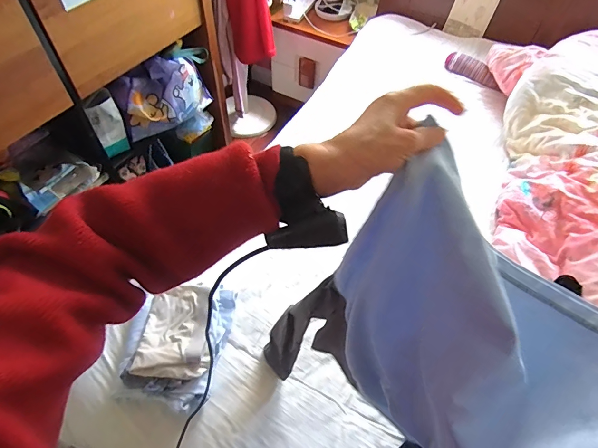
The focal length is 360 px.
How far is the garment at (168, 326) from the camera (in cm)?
80.6
